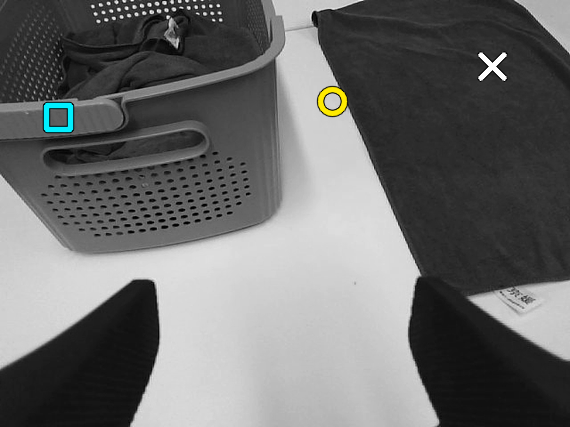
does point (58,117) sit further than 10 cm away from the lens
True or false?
True.

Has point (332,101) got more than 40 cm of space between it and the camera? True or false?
True.

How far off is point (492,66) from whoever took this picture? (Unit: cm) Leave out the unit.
60.8

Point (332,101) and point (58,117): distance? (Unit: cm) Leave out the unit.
37.0

